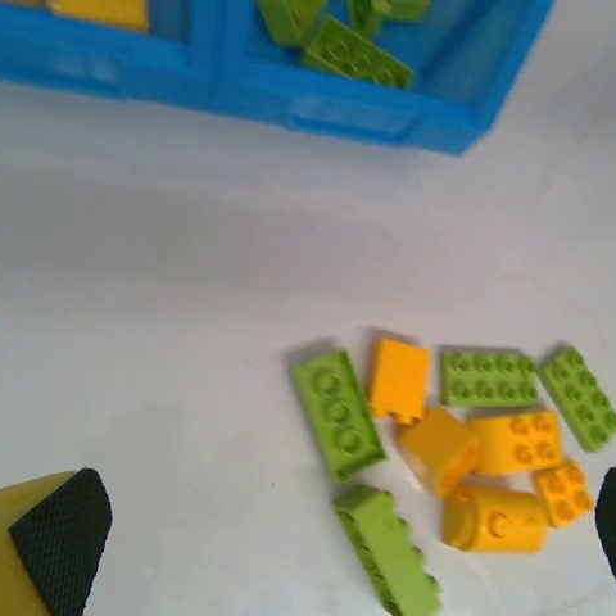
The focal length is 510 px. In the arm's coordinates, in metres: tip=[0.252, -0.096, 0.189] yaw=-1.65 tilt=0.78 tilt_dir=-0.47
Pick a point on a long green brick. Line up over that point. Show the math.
Long green brick: at (331, 392)
Where the gripper would land: (225, 462)
Offset right in the image: about 0.051 m
Offset up in the image: about 0.035 m
Image right, in the arm's axes = (cos(yaw), sin(yaw)) = (cos(-1.65), sin(-1.65)) = (-0.079, -0.997)
Image up, in the arm's axes = (-sin(yaw), cos(yaw)) = (0.997, -0.079)
Move = offset right * image right + offset up * image up = 0.051 * (-0.079, -0.997) + 0.035 * (0.997, -0.079) = (0.031, -0.054) m
New position = tip + move = (0.252, -0.096) + (0.031, -0.054) = (0.283, -0.150) m
Distance to move = sqrt(0.031^2 + (-0.054)^2) = 0.062 m
Already lined up (within 0.02 m)? 0.062 >= 0.02, so no
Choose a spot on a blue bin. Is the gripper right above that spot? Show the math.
Blue bin: at (208, 57)
Where the gripper would land: (225, 462)
Offset right in the image: about -0.026 m
Offset up in the image: about 0.176 m
Image right, in the arm's axes = (cos(yaw), sin(yaw)) = (cos(-1.65), sin(-1.65)) = (-0.079, -0.997)
Image up, in the arm's axes = (-sin(yaw), cos(yaw)) = (0.997, -0.079)
Move = offset right * image right + offset up * image up = -0.026 * (-0.079, -0.997) + 0.176 * (0.997, -0.079) = (0.178, 0.012) m
New position = tip + move = (0.252, -0.096) + (0.178, 0.012) = (0.430, -0.084) m
Distance to move = sqrt(0.178^2 + 0.012^2) = 0.178 m
Lined up (within 0.02 m)? 0.178 >= 0.02, so no
